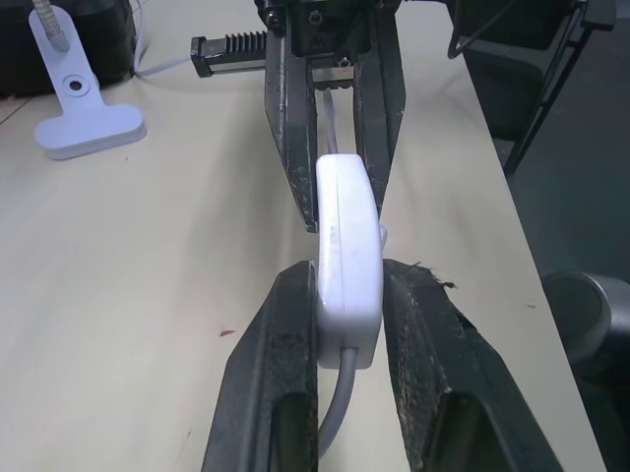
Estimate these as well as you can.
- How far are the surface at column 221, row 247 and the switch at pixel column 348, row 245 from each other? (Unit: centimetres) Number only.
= 14.9
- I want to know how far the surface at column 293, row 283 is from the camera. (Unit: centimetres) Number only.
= 7.8
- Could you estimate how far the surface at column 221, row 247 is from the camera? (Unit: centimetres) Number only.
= 22.1
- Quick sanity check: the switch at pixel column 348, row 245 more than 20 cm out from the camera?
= no
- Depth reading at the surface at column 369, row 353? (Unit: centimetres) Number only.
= 8.1
